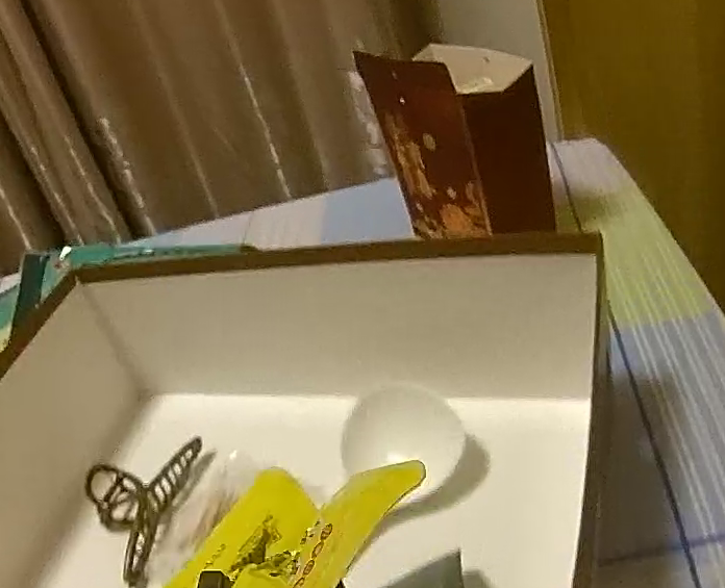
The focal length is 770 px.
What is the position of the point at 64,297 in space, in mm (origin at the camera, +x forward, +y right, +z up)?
(486, -195, 1)

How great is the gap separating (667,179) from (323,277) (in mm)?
476

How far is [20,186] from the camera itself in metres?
1.557

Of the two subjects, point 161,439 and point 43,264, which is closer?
point 161,439

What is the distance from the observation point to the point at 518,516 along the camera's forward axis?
395mm

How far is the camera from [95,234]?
62.60 inches

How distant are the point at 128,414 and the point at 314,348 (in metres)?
0.158

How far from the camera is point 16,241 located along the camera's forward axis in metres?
1.596

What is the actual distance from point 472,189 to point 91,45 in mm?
1156

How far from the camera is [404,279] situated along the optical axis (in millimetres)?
431

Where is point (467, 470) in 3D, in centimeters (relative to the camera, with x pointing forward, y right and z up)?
(42.8, 6.0, -9.8)

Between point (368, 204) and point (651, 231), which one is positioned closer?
point (651, 231)

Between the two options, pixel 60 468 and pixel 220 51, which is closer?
pixel 60 468

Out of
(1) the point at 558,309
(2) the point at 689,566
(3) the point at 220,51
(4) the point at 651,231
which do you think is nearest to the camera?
(2) the point at 689,566

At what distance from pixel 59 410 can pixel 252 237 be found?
288 mm

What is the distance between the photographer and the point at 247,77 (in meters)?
1.511

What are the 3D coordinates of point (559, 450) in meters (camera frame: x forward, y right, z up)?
(0.422, 0.112, -0.085)

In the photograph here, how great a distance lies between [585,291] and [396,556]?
0.171m

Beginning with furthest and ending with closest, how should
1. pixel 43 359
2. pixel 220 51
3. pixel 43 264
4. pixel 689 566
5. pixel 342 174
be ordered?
1. pixel 342 174
2. pixel 220 51
3. pixel 43 264
4. pixel 43 359
5. pixel 689 566

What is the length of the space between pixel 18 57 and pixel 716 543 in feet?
4.771

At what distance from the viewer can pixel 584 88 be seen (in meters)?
0.704

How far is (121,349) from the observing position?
1.742 feet

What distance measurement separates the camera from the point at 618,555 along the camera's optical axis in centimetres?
36.2
